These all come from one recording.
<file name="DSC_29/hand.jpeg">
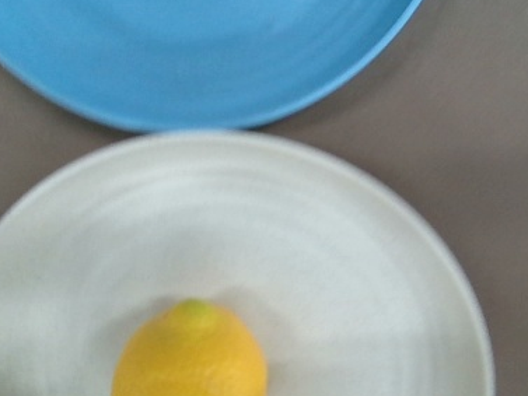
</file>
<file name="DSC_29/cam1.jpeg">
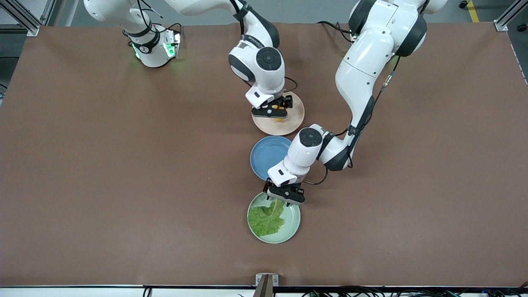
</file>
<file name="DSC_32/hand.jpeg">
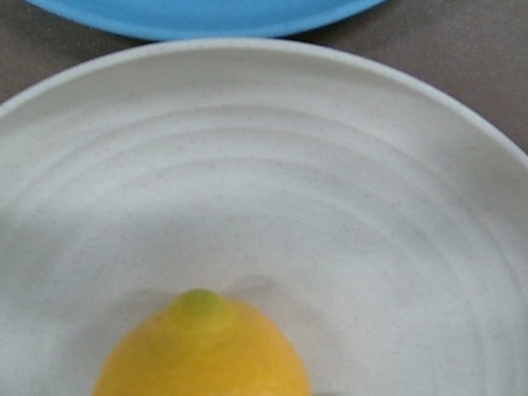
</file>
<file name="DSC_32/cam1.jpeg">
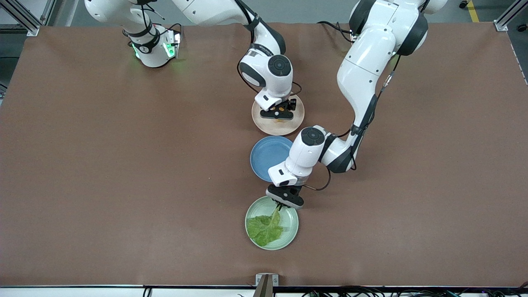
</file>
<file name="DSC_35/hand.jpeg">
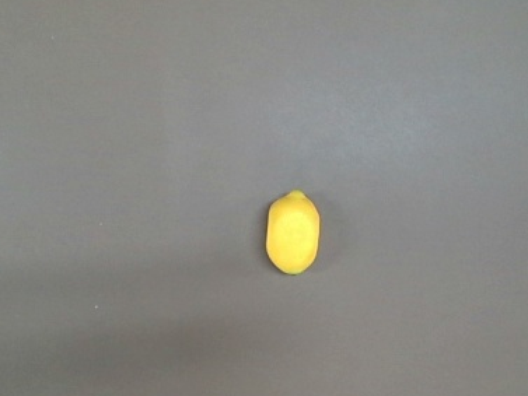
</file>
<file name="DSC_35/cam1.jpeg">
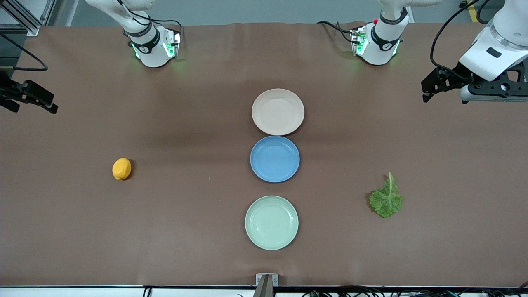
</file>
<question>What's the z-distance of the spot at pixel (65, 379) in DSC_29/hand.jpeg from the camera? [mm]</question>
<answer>About 236 mm.</answer>
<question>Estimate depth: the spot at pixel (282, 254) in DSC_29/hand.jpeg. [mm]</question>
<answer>About 225 mm.</answer>
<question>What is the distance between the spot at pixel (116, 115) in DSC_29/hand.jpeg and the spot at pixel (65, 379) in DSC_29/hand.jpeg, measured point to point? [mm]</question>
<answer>About 121 mm.</answer>
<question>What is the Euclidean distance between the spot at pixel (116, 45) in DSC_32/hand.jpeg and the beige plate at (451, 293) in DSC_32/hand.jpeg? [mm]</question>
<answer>About 124 mm.</answer>
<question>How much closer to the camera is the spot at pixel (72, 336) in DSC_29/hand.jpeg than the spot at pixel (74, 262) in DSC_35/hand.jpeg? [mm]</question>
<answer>397 mm.</answer>
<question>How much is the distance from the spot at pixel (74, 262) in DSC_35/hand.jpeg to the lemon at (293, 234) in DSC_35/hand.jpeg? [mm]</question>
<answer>About 262 mm.</answer>
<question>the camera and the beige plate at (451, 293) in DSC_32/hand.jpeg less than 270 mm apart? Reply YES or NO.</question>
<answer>YES.</answer>
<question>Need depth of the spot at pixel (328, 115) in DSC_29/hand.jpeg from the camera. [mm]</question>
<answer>About 228 mm.</answer>
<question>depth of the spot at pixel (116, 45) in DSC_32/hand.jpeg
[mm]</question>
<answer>About 166 mm.</answer>
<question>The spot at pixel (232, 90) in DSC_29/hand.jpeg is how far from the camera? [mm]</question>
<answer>About 212 mm.</answer>
